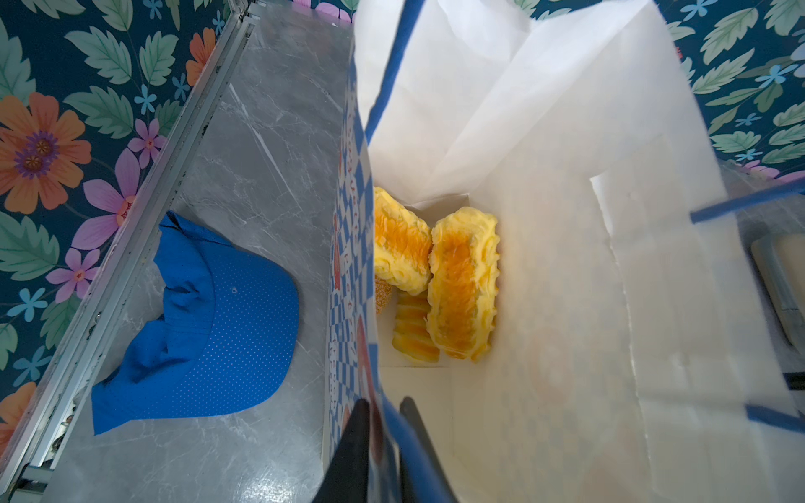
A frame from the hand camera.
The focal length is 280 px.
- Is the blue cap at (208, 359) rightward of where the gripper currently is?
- no
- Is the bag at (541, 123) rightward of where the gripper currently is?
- yes
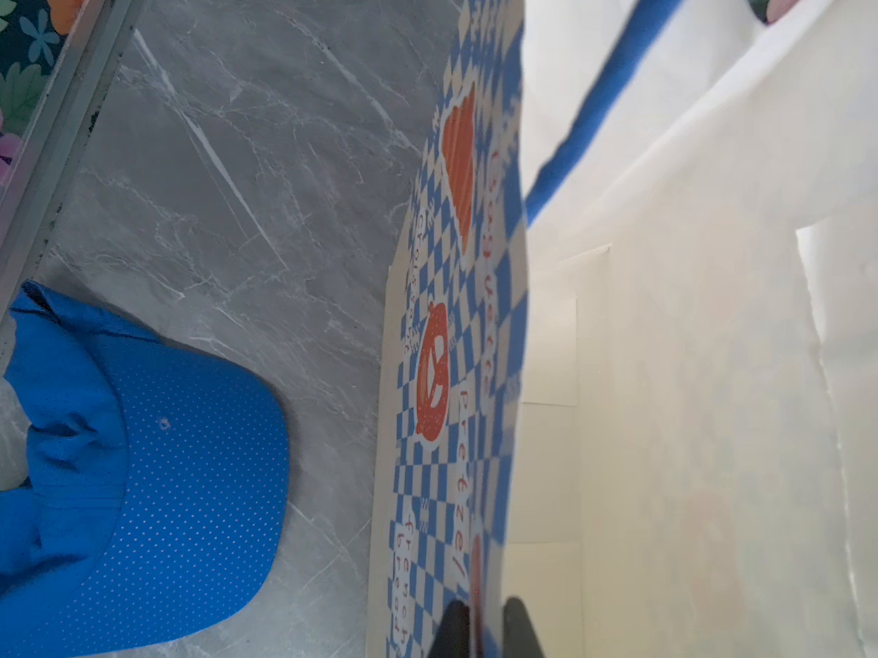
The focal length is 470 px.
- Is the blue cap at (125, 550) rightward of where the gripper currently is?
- no
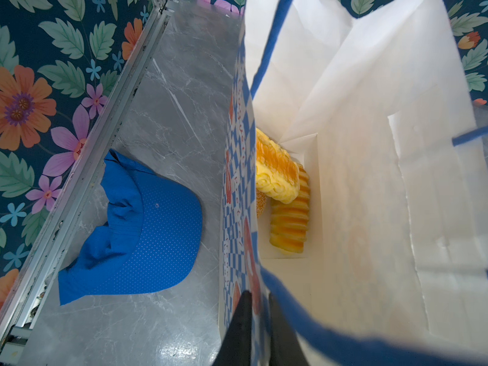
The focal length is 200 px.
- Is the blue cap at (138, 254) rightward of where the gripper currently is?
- no
